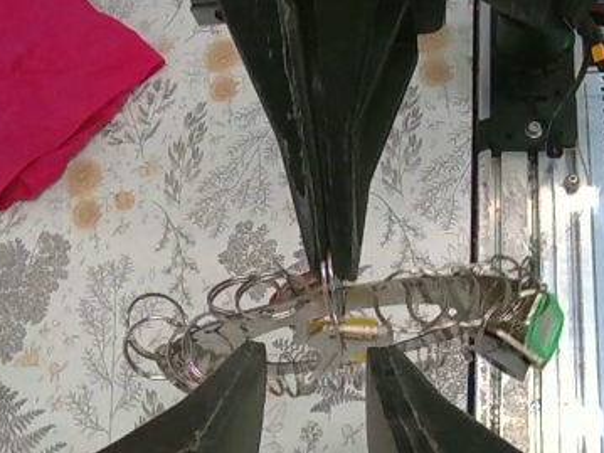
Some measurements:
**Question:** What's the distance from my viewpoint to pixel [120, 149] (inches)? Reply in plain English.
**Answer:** 25.5 inches from the camera.

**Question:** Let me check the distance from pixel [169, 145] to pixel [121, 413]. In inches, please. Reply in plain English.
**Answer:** Roughly 9.9 inches in a straight line.

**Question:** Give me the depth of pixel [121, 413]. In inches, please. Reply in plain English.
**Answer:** I'd estimate 21.3 inches.

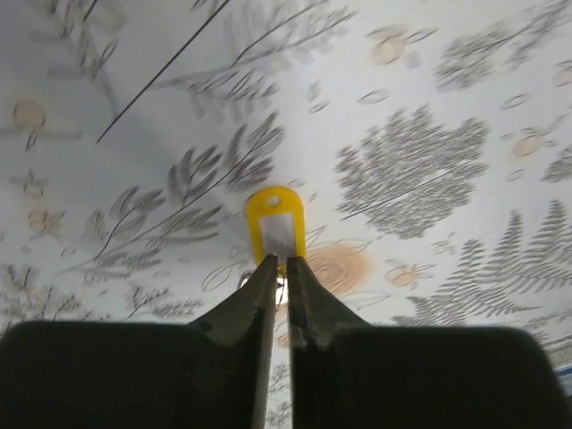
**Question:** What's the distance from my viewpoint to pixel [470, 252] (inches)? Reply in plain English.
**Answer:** 6.7 inches from the camera.

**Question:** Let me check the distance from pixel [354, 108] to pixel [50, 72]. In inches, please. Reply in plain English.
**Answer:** Roughly 3.5 inches in a straight line.

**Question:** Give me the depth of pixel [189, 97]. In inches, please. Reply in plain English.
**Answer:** I'd estimate 4.1 inches.

